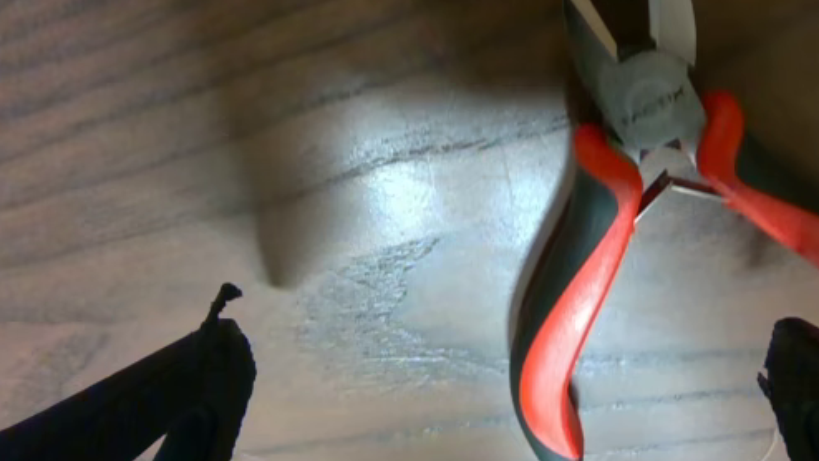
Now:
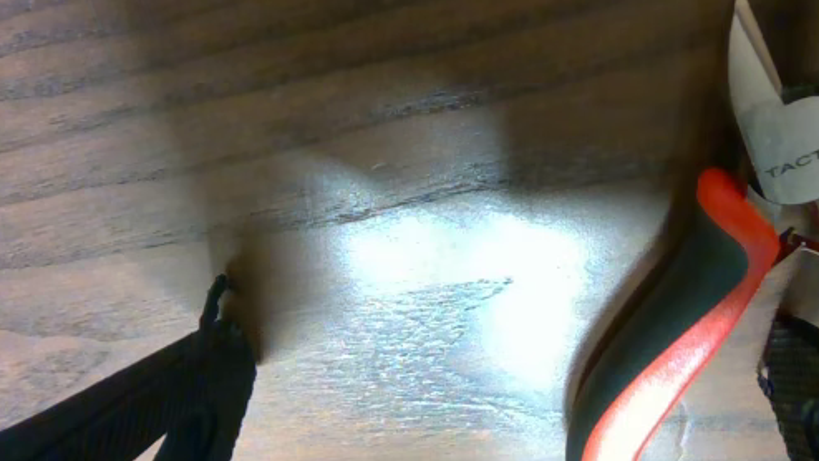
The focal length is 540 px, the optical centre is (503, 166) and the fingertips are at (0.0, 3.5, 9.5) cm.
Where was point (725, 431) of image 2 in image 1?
[660, 367]
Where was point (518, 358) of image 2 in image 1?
[459, 311]
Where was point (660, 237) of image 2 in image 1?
[560, 189]
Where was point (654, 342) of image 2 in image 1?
[559, 284]
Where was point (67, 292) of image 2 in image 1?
[66, 284]
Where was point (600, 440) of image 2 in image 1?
[530, 383]
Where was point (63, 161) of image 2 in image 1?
[44, 170]
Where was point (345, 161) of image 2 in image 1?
[277, 148]
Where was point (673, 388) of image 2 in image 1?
[581, 326]
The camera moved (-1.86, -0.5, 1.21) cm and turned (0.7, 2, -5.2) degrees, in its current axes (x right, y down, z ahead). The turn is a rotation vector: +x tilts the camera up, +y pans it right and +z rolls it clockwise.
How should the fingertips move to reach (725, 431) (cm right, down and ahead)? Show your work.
Same point in image 1: (660, 367)
Lens distortion: small
Corrected for the turn = (660, 367) rotated by (-0.7, -2, 5.2) degrees = (621, 385)
Parallax in x = 621 − 725 = -104 px
Pixels from centre = 621 − 503 = 118 px
Depth = (focal length × move right − pixels from centre × move ahead) ÷ parallax = (540 × (-1.86) − 118 × 1.21) ÷ (-104) = (-1004.4 − 142.78) ÷ (-104) = -1147.18 ÷ (-104) = 11.0 cm
Right of the camera = (x − centre x) × depth ÷ focal length = (725 − 503) × 11.0 ÷ 540 = 4.5 cm
Down from the camera = (y − centre y) × depth ÷ focal length = (431 − 166) × 11.0 ÷ 540 = 5.4 cm
Offset = (right, down, depth) − fingertips = (4.5, 5.4, 11.0) − (0.0, 3.5, 9.5) = (4.5, 1.9, 1.5) cm
Between the fingers? no
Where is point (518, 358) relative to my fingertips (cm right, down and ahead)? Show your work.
Same point in image 1: (459, 311)
Lens distortion: small
Corrected for the turn = (459, 311) rotated by (-0.7, -2, 5.2) degrees = (426, 313)
Parallax in x = 426 − 518 = -92 px
Pixels from centre = 426 − 503 = -77 px
Depth = (focal length × move right − pixels from centre × move ahead) ÷ parallax = (540 × (-1.86) − (-77) × 1.21) ÷ (-92) = (-1004.4 − (-93.17)) ÷ (-92) = -911.23 ÷ (-92) = 9.9 cm
Right of the camera = (x − centre x) × depth ÷ focal length = (518 − 503) × 9.9 ÷ 540 = 0.3 cm
Down from the camera = (y − centre y) × depth ÷ focal length = (358 − 166) × 9.9 ÷ 540 = 3.5 cm
Offset = (right, down, depth) − fingertips = (0.3, 3.5, 9.9) − (0.0, 3.5, 9.5) = (0.3, 0.0, 0.4) cm
Between the fingers? yes
